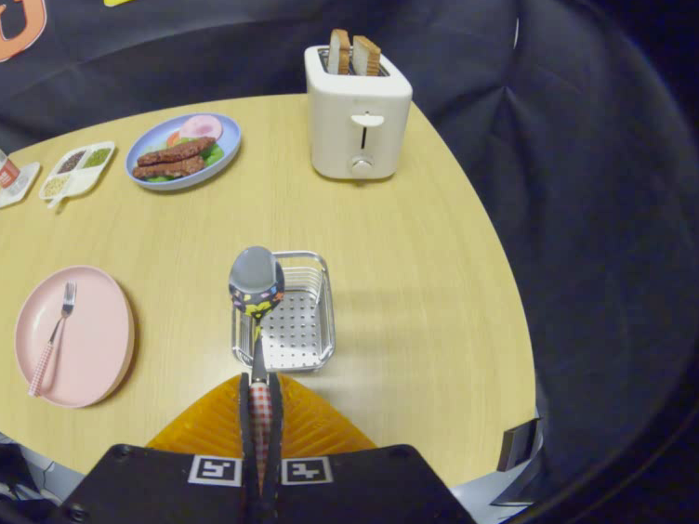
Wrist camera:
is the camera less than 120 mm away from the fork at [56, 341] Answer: no
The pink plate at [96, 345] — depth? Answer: 249 mm
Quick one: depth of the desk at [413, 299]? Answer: 345 mm
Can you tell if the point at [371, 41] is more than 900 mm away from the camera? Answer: no
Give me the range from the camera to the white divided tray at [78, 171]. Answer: 365 mm
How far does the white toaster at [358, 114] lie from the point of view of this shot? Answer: 307 mm
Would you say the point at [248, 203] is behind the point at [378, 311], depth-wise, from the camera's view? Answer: yes
